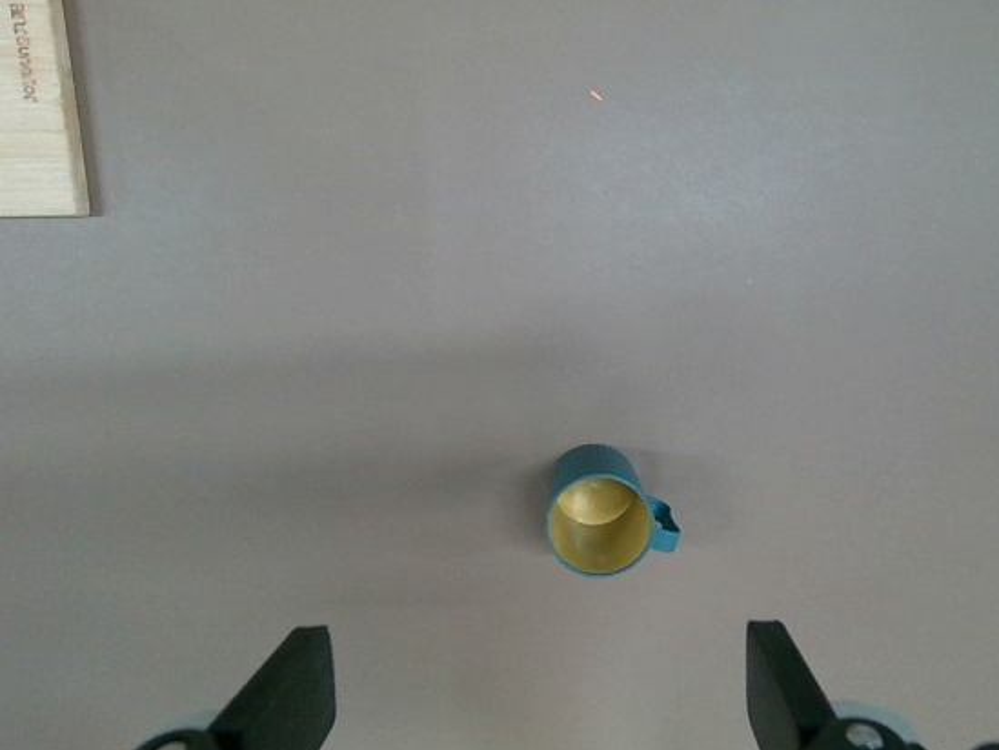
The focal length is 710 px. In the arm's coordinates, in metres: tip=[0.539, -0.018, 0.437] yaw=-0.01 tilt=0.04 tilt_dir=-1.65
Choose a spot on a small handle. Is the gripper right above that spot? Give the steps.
Small handle: pixel (665, 528)
Where the gripper would land: (570, 367)
Offset right in the picture: about 0.073 m
Offset up in the picture: about -0.119 m
Picture right, in the arm's axes = (cos(yaw), sin(yaw)) = (cos(-0.01), sin(-0.01)) = (1.000, -0.010)
Picture up, in the arm's axes = (-sin(yaw), cos(yaw)) = (0.010, 1.000)
Move = offset right * picture right + offset up * picture up = 0.073 * (1.000, -0.010) + (-0.119) * (0.010, 1.000) = (0.072, -0.120) m
New position = tip + move = (0.539, -0.018) + (0.072, -0.120) = (0.611, -0.138) m
Length of the move = sqrt(0.072^2 + (-0.120)^2) = 0.140 m
Lined up (within 0.02 m)? 0.140 >= 0.02, so no
